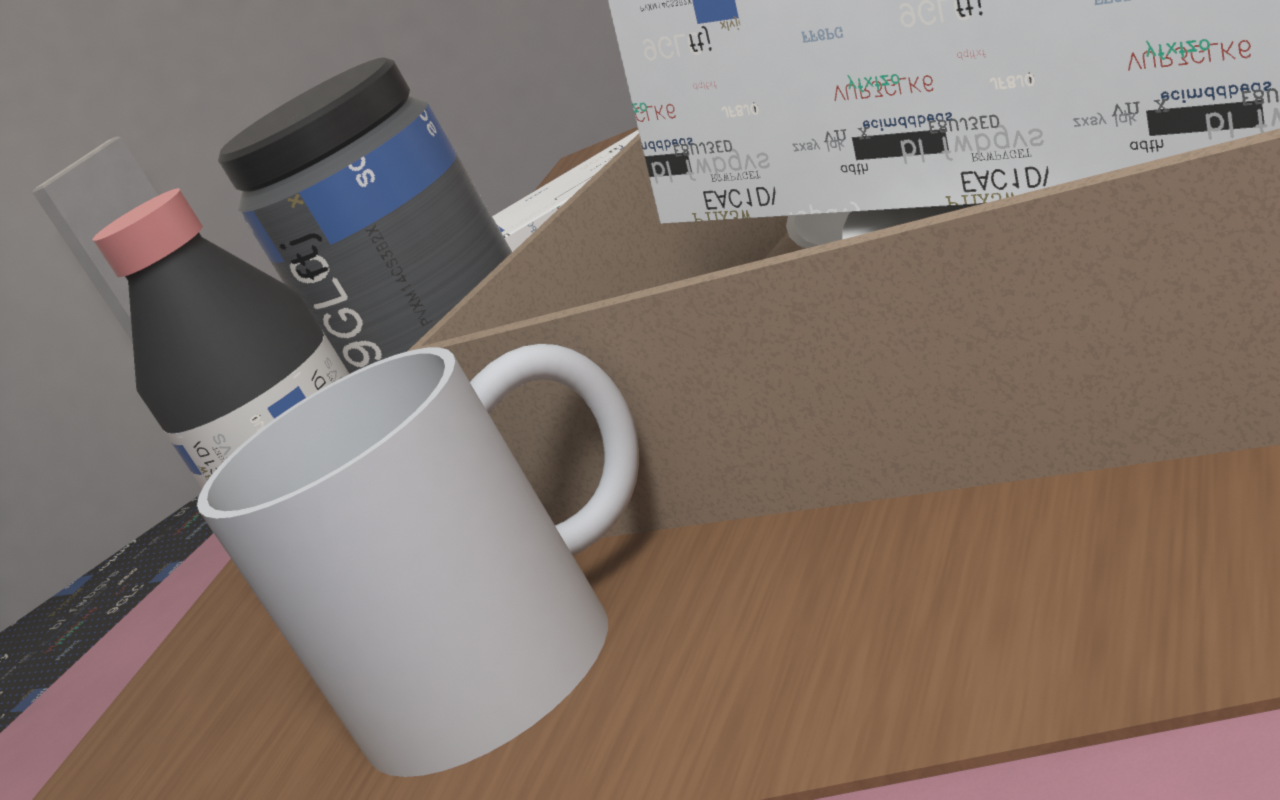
Q: What is the depth value of the mug?
(a) 11 cm
(b) 23 cm
(c) 45 cm
(d) 6 cm
A: (c)
Q: Width of the mug please.
(a) 11 cm
(b) 18 cm
(c) 7 cm
(d) 5 cm
A: (a)
